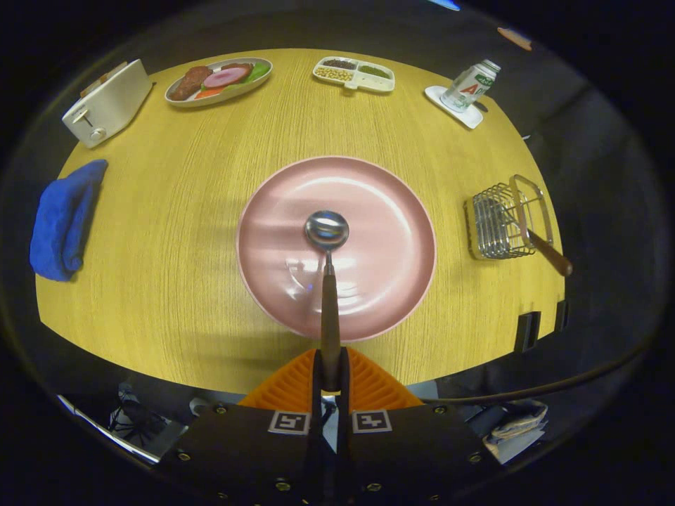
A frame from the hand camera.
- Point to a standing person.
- I can't tell, because I don't see any standing person.
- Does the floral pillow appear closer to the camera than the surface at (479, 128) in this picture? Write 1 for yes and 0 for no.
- I don't see any floral pillow in this image.
- I'd like the distance from the camera to the round wooden table at (174, 232).
- About 20.5 cm.
- Find the coaster. Give the pixel, then the depth in cm.
- (471, 117), 35.2 cm
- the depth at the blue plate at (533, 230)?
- This photo doesn't show any blue plate.
- At which pixel can you see a spoon, and how far away, in cm?
- (328, 242), 21.9 cm
- Depth-wise, which is further back, the surface at (393, 134) or the pink plate?
- The surface at (393, 134).
